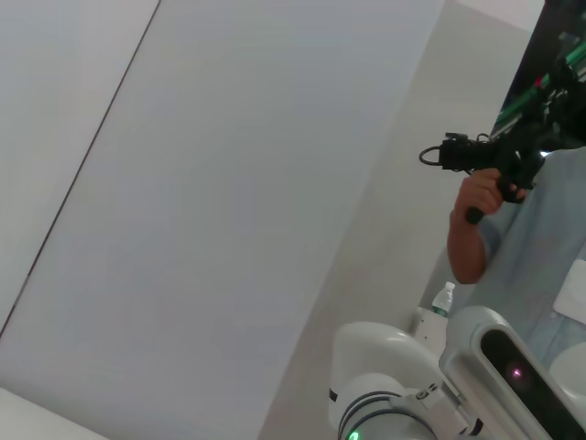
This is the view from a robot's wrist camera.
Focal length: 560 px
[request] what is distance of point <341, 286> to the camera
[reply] 1689 mm
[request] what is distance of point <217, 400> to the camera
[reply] 787 mm
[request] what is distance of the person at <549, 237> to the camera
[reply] 958 mm
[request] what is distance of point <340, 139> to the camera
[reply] 813 mm
